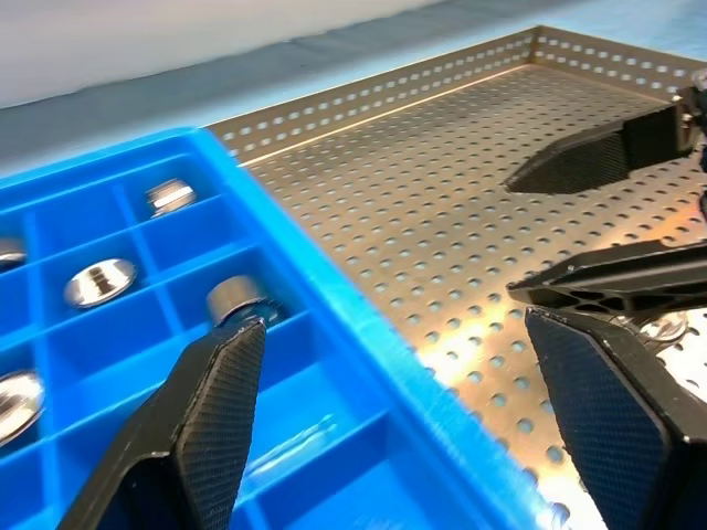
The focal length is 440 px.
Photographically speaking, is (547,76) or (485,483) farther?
(547,76)

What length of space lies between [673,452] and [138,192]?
0.287 metres

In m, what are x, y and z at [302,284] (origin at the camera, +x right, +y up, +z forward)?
(-0.022, -0.007, 0.179)

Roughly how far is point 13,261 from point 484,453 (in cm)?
25.7

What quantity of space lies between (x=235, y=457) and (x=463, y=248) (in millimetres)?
208

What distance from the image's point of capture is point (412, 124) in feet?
1.258

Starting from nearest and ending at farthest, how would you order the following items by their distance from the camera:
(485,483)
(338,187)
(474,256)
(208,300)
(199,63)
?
1. (485,483)
2. (208,300)
3. (474,256)
4. (338,187)
5. (199,63)

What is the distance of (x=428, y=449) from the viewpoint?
130 millimetres

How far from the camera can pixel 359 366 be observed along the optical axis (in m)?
0.156

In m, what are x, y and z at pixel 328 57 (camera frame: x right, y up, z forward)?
(-0.034, 0.266, 0.546)

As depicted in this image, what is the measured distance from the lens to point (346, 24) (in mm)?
636

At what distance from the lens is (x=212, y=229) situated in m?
0.262

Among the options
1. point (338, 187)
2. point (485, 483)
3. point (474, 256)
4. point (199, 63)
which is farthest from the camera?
point (199, 63)

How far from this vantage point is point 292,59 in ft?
1.786

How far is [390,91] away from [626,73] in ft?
0.769

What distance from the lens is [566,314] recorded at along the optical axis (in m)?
0.094

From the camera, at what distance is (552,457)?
171mm

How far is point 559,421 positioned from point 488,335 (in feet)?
0.409

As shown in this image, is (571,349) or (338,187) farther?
(338,187)

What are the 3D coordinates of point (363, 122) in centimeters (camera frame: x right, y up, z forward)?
(0.8, 13.3, 39.4)

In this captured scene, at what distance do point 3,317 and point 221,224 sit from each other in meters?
0.121

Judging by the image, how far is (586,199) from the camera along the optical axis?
29.4 centimetres

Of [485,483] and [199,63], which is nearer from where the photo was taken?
[485,483]
